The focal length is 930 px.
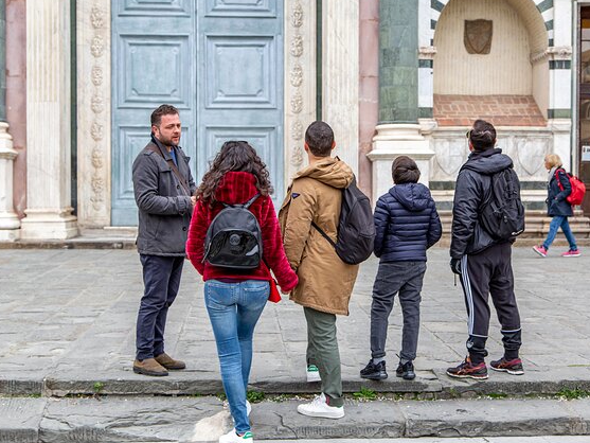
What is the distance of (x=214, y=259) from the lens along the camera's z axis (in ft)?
15.3

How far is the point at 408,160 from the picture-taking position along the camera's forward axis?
595 centimetres

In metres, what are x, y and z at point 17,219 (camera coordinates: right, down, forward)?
(-4.13, -0.02, 13.84)

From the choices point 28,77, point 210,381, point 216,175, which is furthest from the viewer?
point 28,77

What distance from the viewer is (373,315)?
5.85 meters

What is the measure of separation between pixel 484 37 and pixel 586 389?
10409mm

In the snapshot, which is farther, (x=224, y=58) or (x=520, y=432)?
(x=224, y=58)

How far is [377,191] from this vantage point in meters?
14.0

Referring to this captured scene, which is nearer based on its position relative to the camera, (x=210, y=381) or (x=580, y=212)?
(x=210, y=381)

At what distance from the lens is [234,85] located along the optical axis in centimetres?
1490

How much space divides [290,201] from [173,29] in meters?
10.2

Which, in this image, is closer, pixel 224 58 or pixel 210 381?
pixel 210 381

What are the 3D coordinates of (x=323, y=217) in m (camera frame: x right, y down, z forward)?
(0.16, -0.02, 5.20)

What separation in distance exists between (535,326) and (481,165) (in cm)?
234

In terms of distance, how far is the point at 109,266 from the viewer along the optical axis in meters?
11.7

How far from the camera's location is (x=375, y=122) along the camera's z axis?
14291mm

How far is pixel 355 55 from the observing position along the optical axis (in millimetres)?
14164

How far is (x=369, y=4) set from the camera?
14246mm

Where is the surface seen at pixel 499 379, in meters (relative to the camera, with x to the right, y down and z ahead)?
(1.30, 1.00, 5.85)

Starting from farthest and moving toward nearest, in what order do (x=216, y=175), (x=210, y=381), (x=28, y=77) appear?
(x=28, y=77), (x=210, y=381), (x=216, y=175)

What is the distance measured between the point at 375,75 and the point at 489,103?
7.26ft

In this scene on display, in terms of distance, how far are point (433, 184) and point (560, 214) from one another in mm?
2348

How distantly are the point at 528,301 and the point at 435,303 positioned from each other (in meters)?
0.94
